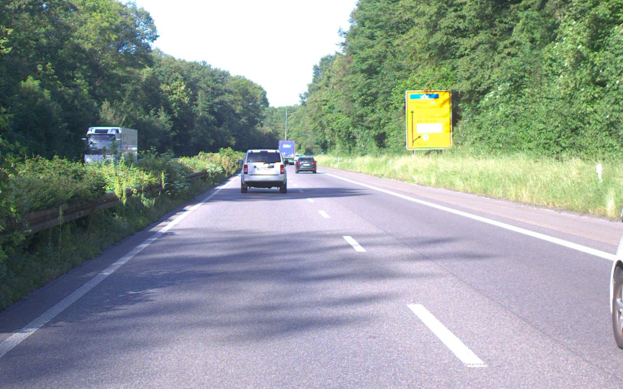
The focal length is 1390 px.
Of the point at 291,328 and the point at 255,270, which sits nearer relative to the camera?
the point at 291,328

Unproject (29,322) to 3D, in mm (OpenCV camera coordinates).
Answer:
(-2540, 1148, 12515)

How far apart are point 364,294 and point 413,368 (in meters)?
5.27

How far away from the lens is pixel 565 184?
134 ft

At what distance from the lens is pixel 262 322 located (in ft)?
41.9

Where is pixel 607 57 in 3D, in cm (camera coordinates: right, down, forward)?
(1045, -480, 4926)

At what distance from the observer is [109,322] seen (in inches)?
494

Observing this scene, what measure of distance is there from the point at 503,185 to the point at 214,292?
1457 inches

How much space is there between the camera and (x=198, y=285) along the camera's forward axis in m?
16.2

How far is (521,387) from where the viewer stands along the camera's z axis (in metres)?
9.27

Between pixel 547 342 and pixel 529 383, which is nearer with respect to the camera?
pixel 529 383

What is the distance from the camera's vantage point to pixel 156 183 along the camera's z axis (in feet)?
111

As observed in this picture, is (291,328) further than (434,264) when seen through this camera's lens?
No

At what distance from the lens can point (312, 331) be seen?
12149mm

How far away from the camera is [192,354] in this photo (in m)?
10.7

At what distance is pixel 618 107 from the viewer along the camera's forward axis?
47.4m

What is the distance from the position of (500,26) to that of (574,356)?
70396mm

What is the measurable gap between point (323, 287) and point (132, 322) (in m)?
3.68

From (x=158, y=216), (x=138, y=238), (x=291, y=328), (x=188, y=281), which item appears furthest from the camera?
(x=158, y=216)

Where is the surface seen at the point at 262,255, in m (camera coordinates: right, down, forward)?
(-0.74, 0.90, 20.84)

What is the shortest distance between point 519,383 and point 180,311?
15.8ft

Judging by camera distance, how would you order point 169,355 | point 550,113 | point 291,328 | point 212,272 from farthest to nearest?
point 550,113, point 212,272, point 291,328, point 169,355

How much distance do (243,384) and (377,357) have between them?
1.63m
